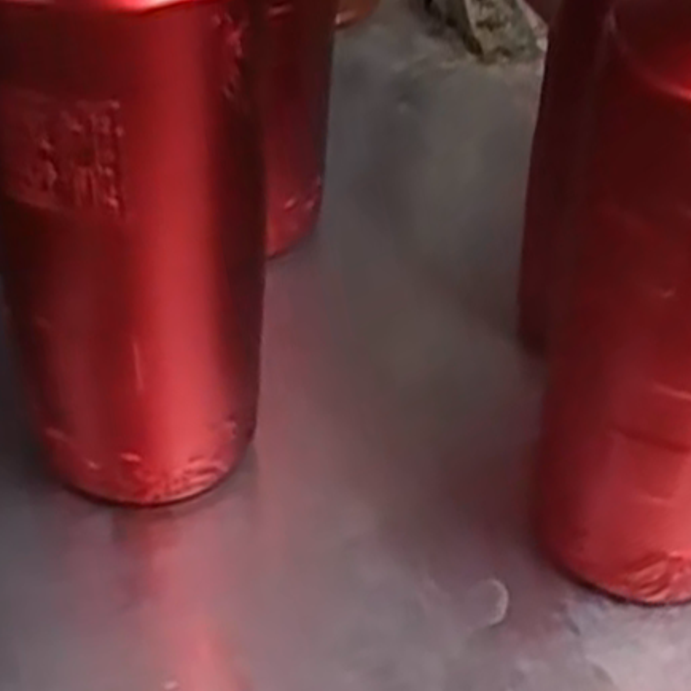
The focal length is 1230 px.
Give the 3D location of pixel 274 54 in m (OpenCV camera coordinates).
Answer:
(-0.025, -0.105, 0.446)

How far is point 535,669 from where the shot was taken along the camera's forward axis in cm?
36.7

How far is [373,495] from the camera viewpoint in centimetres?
43.5

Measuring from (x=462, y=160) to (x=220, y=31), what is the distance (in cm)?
40.5

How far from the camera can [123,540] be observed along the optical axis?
40.0cm

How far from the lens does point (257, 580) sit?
0.39 m

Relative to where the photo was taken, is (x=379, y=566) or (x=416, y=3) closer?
(x=379, y=566)

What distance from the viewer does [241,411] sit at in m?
0.42

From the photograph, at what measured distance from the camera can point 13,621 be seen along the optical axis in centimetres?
37.4

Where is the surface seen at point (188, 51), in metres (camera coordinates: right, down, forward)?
(-0.040, -0.075, 0.315)

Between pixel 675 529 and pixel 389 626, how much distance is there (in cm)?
9.4

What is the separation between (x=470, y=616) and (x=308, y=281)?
19.4 centimetres

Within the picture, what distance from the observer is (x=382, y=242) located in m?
0.65

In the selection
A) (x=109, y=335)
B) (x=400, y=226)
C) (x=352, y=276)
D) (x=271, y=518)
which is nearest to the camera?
(x=109, y=335)

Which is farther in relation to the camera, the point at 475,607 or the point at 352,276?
the point at 352,276

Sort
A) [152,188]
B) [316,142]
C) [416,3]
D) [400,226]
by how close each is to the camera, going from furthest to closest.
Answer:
[416,3]
[400,226]
[316,142]
[152,188]

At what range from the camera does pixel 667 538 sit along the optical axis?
368 millimetres

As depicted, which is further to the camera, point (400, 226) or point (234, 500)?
point (400, 226)

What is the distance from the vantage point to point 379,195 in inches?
26.46

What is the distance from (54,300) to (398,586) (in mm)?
145

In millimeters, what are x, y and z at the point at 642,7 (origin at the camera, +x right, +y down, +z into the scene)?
(76, -86, 311)

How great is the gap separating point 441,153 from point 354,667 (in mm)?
396

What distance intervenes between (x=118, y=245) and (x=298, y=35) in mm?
169
